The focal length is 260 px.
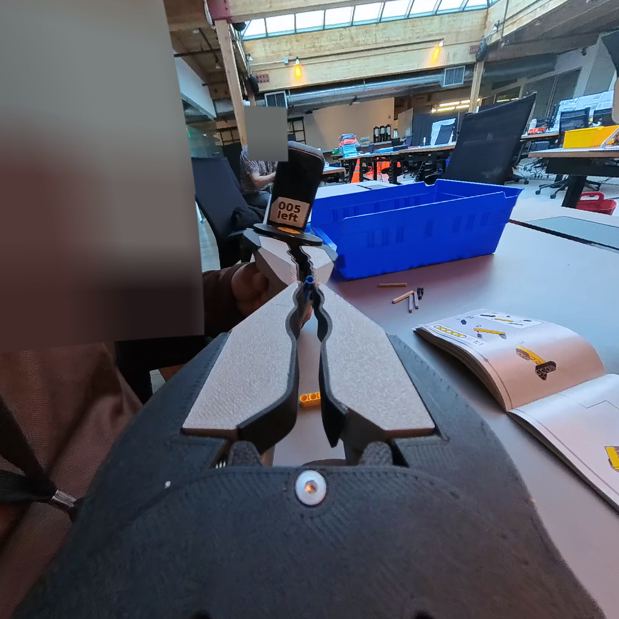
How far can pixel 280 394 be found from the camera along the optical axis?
0.07 metres

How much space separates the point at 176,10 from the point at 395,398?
565.8 centimetres

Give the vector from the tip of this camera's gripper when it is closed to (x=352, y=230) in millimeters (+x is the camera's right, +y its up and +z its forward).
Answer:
(62, 98, 214)

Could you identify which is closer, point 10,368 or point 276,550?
point 276,550

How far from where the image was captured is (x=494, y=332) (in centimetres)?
24.3

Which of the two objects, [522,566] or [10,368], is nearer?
[522,566]

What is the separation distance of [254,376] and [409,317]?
27.6 cm

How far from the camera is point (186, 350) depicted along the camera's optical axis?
0.41 meters

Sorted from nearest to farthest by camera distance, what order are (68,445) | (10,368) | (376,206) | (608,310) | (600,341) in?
1. (10,368)
2. (68,445)
3. (600,341)
4. (608,310)
5. (376,206)

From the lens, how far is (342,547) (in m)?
0.04

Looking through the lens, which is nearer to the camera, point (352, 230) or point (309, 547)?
point (309, 547)

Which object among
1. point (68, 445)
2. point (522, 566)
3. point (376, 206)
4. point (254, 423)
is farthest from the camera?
point (376, 206)

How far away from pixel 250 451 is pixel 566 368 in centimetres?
26.8

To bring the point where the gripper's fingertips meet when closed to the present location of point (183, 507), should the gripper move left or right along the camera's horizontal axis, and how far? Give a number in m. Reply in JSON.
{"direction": "left", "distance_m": 0.022}

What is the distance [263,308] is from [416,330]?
0.23 meters

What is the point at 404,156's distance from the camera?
387.4cm

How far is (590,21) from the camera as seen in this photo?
4751 millimetres

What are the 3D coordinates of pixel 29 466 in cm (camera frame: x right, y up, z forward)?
(-18.1, -10.2, 16.8)

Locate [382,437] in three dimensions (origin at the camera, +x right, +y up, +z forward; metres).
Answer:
(0.018, -0.031, 0.063)

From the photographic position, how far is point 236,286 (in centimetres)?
31.1

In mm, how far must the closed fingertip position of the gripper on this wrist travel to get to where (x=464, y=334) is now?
180

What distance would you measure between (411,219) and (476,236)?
12.7 cm

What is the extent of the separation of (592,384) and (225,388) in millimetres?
280

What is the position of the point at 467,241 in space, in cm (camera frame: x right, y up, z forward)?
(25.3, 10.9, 41.5)

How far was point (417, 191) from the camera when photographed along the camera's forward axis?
56.3cm

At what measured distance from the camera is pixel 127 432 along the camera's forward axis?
6.4 centimetres

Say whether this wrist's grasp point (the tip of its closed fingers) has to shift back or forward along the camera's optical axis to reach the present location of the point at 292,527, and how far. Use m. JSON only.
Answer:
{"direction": "back", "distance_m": 0.108}
